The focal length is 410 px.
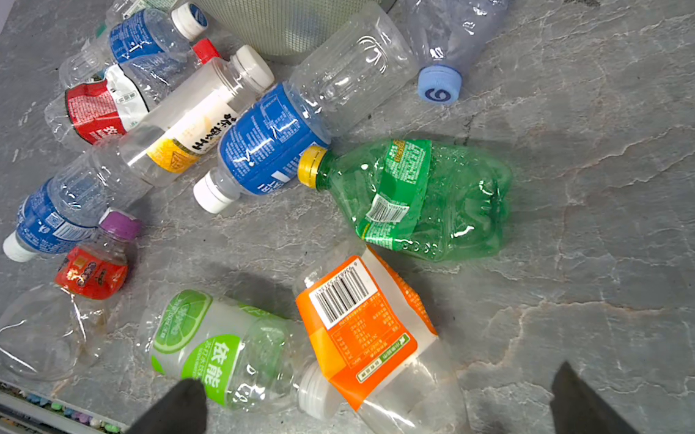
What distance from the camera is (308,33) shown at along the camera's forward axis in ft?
1.16

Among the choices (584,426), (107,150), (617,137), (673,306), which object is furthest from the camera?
(107,150)

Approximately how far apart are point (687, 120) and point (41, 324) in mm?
520

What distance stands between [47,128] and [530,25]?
23.18 inches

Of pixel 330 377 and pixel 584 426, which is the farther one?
pixel 330 377

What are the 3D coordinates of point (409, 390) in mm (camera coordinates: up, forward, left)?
(-94, 253, -38)

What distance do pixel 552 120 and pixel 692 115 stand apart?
8.5cm

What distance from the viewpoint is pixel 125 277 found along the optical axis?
16.48 inches

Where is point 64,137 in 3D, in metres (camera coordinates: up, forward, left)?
(0.074, 0.412, 0.269)

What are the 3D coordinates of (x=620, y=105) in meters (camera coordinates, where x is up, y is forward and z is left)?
(0.073, 0.268, -0.192)

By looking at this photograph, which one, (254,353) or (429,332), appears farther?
(254,353)

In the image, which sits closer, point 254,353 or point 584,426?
point 584,426

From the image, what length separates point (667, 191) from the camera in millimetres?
248

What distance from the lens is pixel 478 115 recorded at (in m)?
0.31

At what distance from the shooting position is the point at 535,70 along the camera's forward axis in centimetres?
29.8

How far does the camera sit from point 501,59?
31.2 centimetres

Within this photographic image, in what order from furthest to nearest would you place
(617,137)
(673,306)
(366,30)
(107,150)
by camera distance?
1. (107,150)
2. (366,30)
3. (617,137)
4. (673,306)

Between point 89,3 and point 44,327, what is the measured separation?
440mm

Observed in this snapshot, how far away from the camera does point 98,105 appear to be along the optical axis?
406 millimetres

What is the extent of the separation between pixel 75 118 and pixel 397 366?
36.1cm

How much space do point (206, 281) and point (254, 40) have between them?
0.687 ft

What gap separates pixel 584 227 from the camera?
0.27 m

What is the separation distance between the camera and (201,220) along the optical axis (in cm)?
40.8
